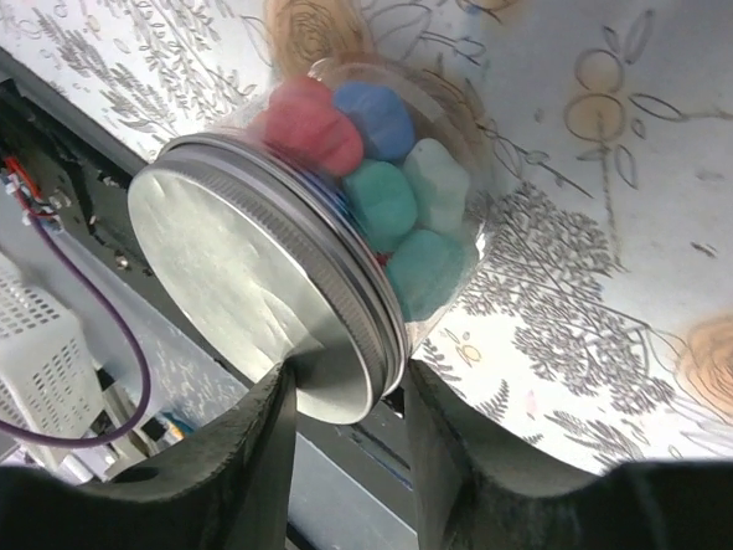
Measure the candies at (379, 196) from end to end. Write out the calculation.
Real span ≈ 1.9 cm
Endpoints: (363, 166), (402, 237)
Span in the image = √((402 - 363)² + (237 - 166)²) = 81 px
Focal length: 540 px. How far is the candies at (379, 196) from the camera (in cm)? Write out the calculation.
Depth = focal length · real span / span in the image = 540 · 1.9 / 81 = 12.7 cm
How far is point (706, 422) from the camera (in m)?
0.152
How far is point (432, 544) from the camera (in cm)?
10.4
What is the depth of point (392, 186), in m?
0.125
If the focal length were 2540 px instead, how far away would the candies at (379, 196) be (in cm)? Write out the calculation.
Depth = focal length · real span / span in the image = 2540 · 1.9 / 81 = 59.6 cm
